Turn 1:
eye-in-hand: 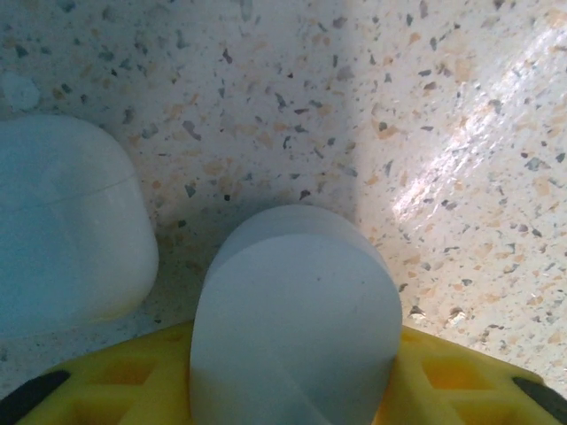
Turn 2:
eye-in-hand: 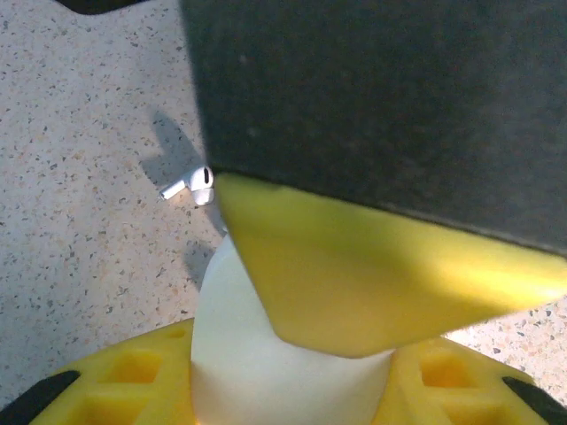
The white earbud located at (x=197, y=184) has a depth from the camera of 19 centimetres.
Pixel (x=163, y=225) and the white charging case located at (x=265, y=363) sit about 16 centimetres from each other.
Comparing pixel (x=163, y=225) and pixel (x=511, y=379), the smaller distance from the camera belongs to pixel (x=511, y=379).
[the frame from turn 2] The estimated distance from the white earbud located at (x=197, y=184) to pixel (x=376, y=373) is 15 centimetres.
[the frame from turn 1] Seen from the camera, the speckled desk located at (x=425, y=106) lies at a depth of 8 centimetres.
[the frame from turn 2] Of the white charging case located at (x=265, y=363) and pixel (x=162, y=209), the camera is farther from pixel (x=162, y=209).
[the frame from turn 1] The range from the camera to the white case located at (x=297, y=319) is 6 centimetres.
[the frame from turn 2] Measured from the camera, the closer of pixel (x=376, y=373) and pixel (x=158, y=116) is pixel (x=376, y=373).
